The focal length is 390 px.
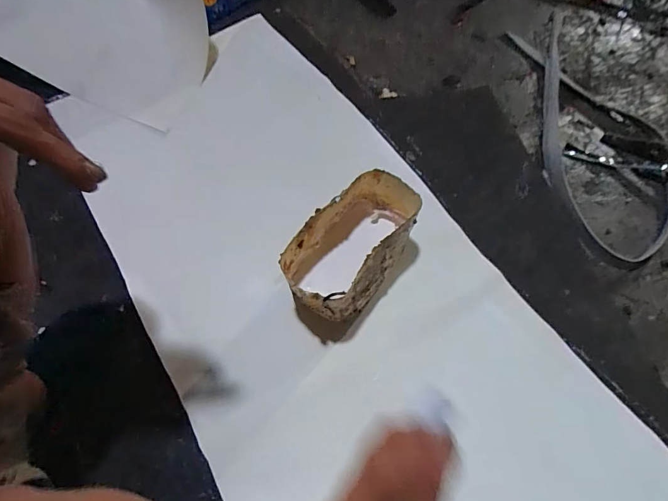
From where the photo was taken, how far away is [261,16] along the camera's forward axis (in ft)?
2.88

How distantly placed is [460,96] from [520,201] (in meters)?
0.28

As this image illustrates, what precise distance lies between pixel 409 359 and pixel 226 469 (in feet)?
0.91

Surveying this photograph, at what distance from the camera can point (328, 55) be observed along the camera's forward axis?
85.8 centimetres

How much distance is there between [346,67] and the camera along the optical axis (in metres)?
0.85

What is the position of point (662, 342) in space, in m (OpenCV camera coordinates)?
(0.459, 0.130, 0.539)

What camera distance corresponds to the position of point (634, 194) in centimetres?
67.7

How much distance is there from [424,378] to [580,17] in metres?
0.88

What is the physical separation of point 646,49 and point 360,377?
92.5cm

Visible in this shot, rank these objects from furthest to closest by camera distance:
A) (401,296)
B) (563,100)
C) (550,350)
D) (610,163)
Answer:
(563,100), (610,163), (401,296), (550,350)

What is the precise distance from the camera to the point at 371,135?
731mm

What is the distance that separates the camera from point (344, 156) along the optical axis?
2.420 ft

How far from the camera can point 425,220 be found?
63.3cm

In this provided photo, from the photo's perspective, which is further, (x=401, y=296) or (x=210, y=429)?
(x=401, y=296)

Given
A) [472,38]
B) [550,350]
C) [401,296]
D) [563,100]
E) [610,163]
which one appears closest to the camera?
[550,350]

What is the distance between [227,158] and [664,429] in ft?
2.63

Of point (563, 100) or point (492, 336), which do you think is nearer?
point (492, 336)

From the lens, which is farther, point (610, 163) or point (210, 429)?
point (610, 163)

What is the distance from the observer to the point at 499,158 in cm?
71.9

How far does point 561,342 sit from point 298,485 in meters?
0.38

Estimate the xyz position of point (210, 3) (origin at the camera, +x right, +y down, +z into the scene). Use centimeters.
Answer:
(-24.8, -49.4, 83.6)

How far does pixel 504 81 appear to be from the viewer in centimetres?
82.9

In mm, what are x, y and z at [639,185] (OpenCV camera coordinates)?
(527, -110, 685)
